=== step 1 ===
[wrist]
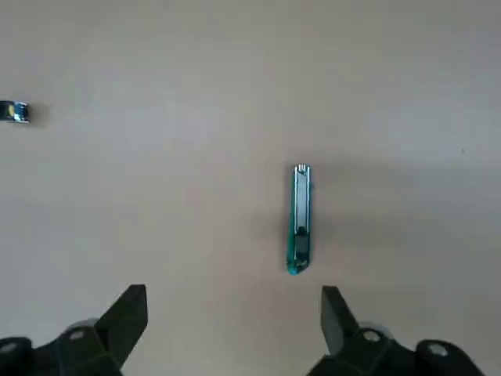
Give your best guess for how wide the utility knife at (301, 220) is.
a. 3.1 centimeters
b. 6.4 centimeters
a.

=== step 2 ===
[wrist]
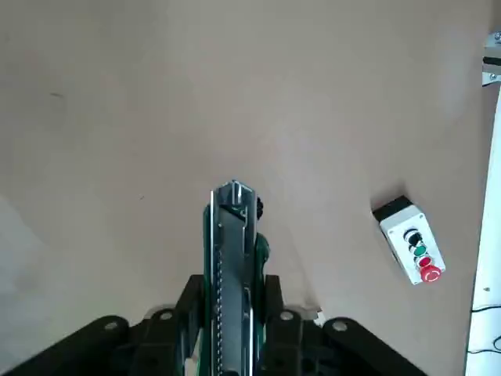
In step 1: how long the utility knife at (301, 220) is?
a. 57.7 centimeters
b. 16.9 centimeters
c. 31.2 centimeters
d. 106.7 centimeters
b.

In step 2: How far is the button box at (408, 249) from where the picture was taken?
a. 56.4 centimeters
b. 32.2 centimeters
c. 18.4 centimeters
a.

